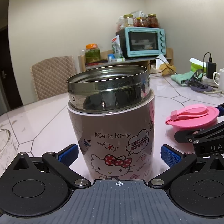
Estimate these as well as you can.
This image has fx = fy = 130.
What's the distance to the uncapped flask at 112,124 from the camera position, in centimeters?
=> approximately 9.3 cm
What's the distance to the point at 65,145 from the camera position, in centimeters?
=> approximately 23.8 cm
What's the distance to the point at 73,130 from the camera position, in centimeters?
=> approximately 28.4 cm
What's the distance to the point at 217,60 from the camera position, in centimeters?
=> approximately 67.7 cm
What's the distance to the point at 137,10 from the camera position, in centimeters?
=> approximately 109.5 cm
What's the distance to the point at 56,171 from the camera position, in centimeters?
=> approximately 7.1 cm
